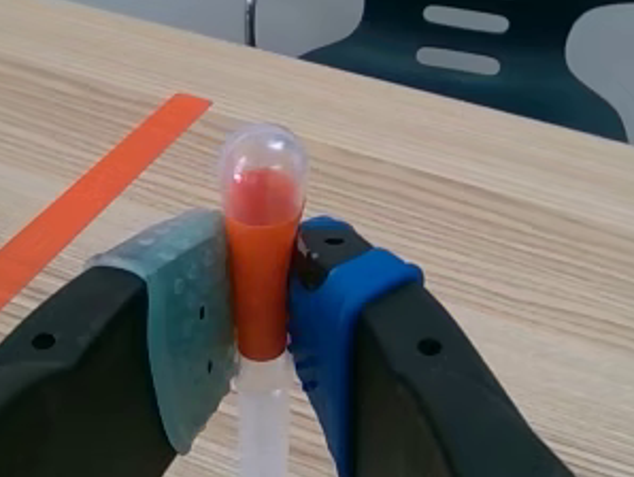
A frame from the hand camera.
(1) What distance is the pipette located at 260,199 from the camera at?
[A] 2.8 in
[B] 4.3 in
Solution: [B]
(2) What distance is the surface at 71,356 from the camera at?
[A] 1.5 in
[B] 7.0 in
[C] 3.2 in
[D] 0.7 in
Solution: [C]
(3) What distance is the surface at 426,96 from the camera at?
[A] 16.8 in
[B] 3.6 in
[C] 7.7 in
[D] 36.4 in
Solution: [A]
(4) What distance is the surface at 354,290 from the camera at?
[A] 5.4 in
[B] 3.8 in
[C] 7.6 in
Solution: [B]
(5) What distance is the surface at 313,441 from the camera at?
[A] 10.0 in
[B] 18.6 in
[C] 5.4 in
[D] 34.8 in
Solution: [A]
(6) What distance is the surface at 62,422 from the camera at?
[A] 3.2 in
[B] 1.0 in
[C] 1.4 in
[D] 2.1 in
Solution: [A]
